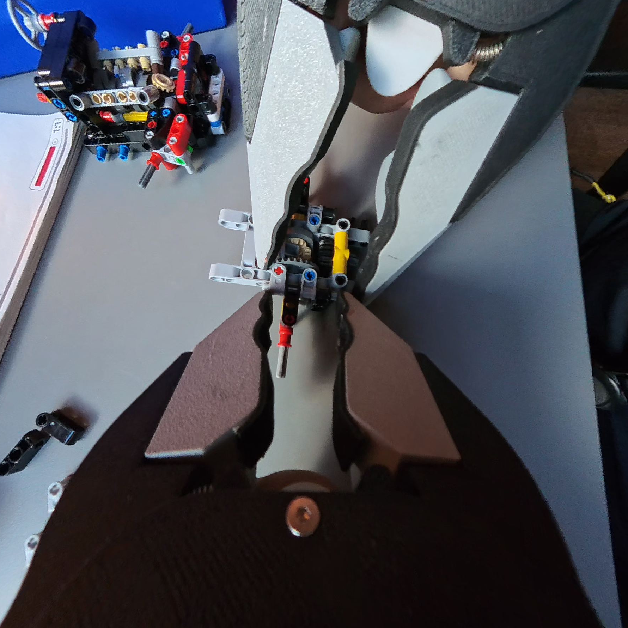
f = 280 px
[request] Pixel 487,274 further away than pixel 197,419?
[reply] yep
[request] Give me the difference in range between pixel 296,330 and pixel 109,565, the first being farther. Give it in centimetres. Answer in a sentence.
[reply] Relative to the camera, pixel 296,330 is deeper than pixel 109,565 by 12.1 cm.
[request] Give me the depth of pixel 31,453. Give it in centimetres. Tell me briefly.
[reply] Judging by eye, pixel 31,453 is 14.2 cm from the camera.
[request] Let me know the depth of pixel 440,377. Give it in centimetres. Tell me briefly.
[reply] The scene depth at pixel 440,377 is 8.4 cm.
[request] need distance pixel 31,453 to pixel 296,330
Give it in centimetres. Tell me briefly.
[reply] The straight-line distance between pixel 31,453 and pixel 296,330 is 15.2 cm.
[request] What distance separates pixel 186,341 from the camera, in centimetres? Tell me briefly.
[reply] The range from the camera to pixel 186,341 is 16.3 cm.
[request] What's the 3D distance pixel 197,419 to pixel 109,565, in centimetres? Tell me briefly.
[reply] Going straight from pixel 197,419 to pixel 109,565 covers 3.0 cm.
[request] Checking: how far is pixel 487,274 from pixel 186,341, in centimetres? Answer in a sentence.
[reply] The actual distance between pixel 487,274 and pixel 186,341 is close to 18.1 cm.
